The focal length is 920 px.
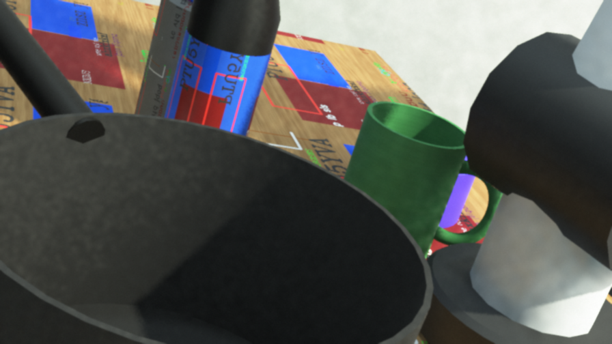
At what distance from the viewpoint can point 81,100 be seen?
45.5cm

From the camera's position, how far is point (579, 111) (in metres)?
0.51

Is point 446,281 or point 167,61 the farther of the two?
point 167,61

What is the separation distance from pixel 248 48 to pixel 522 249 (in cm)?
21.7

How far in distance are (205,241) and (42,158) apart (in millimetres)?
104

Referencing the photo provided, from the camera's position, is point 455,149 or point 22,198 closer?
point 22,198

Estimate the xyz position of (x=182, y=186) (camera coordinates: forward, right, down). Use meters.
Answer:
(0.484, -0.065, 0.008)

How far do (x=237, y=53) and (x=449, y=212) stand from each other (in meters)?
0.23

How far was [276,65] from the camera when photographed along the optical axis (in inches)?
39.62

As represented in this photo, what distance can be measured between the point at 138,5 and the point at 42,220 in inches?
25.55

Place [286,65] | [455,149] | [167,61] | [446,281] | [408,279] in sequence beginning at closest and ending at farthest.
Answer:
[408,279] < [446,281] < [455,149] < [167,61] < [286,65]

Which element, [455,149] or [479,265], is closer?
[479,265]

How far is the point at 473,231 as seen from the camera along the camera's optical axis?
655 mm

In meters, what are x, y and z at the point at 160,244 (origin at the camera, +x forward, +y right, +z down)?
(0.497, -0.078, 0.039)

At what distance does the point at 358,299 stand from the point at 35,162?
168mm

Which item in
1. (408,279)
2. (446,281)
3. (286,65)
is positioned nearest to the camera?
(408,279)

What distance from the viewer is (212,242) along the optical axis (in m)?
0.50

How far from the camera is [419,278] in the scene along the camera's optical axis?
0.40 meters

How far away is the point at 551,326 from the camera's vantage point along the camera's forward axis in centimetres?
54.9

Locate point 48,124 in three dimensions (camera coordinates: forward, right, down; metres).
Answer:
(0.427, -0.120, -0.022)

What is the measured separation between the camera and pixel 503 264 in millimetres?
553

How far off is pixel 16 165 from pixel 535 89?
0.946 feet

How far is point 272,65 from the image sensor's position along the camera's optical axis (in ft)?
3.29
